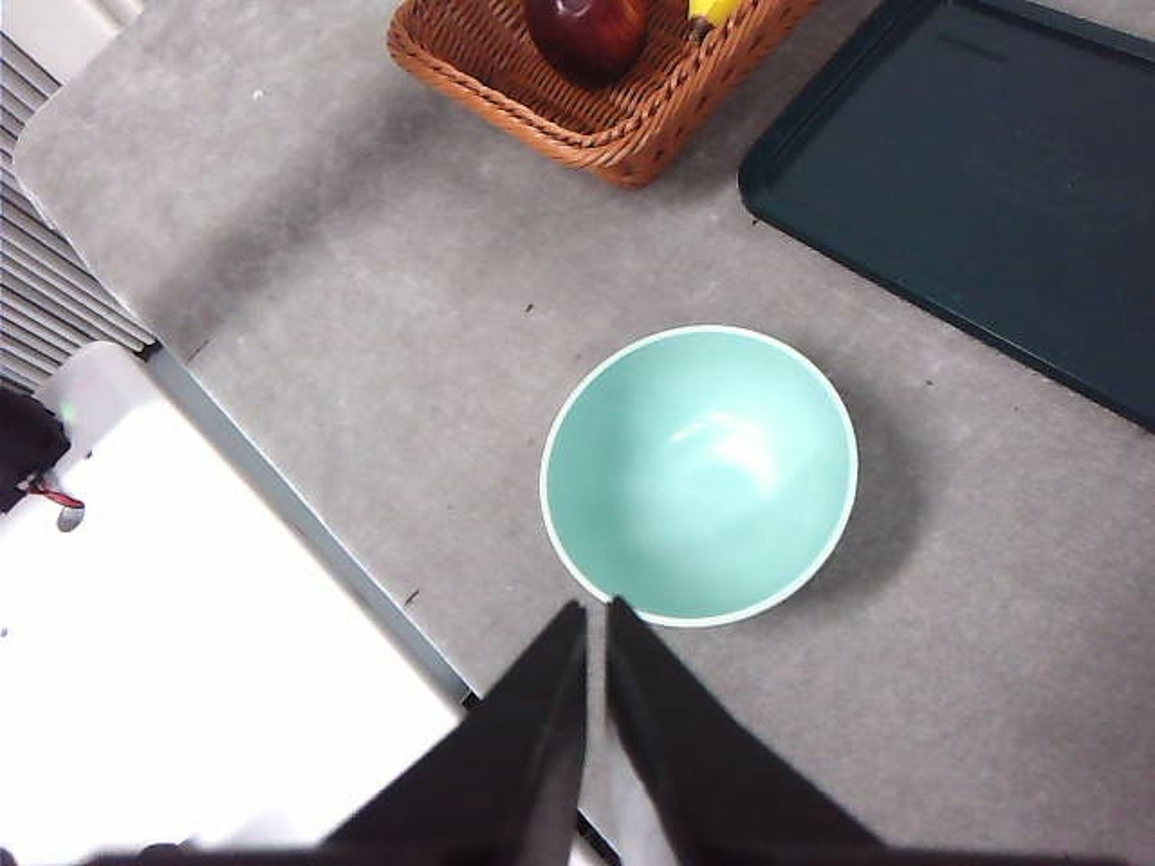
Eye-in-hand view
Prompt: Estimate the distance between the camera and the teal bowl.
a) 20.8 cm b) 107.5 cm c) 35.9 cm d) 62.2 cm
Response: c

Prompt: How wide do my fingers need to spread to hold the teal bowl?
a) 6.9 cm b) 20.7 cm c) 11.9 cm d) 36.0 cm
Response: c

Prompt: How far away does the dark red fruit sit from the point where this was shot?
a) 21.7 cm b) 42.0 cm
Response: b

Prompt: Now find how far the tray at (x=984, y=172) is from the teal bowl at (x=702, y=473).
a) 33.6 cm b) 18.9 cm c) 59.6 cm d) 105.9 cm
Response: b

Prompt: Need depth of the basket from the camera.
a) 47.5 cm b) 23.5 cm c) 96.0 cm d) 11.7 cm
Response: a

